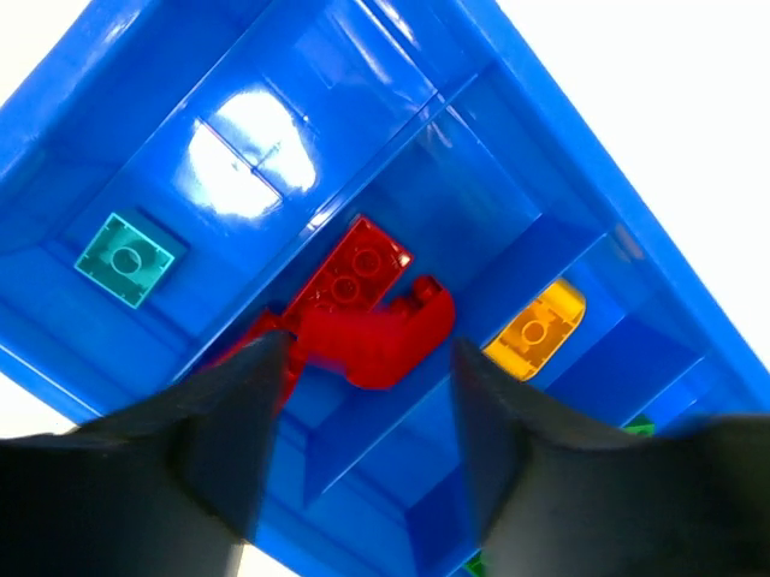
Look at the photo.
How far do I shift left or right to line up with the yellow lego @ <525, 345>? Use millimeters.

77mm right.

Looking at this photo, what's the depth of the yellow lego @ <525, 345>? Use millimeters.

242mm.

